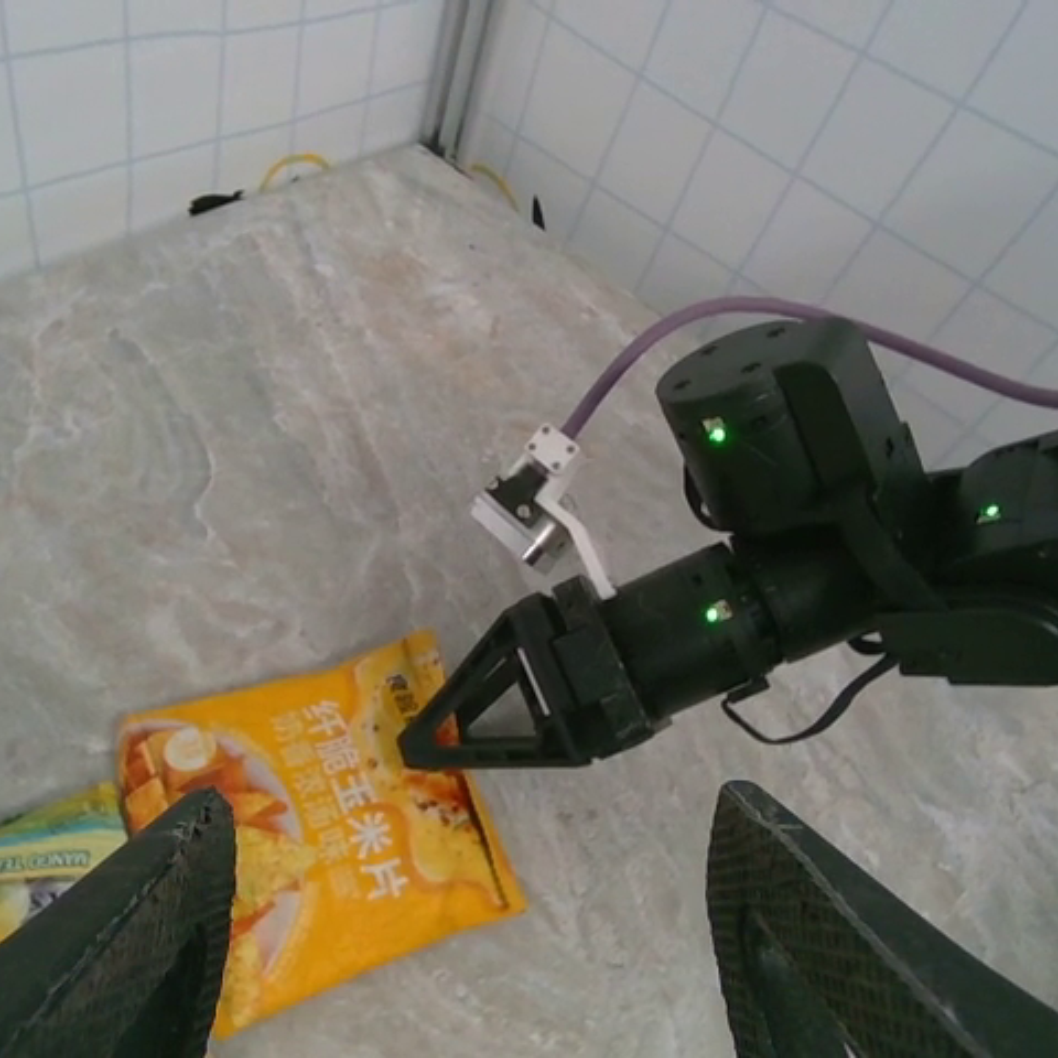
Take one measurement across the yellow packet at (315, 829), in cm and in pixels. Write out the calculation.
Real span: about 12.4 cm
Opposite edges: (266, 686), (364, 971)
Span in pixels = sqrt((364 - 266)^2 + (971 - 686)^2) = 301 px
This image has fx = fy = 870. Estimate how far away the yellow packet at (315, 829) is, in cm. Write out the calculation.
Distance from the camera = focal length * real span / span in pixels = 870 * 12.4 / 301 = 35.8 cm
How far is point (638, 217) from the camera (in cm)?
71.7
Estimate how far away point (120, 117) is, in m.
0.544
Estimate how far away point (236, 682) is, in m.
0.402
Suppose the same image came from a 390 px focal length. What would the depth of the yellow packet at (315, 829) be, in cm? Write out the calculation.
Distance from the camera = focal length * real span / span in pixels = 390 * 12.4 / 301 = 16.1 cm
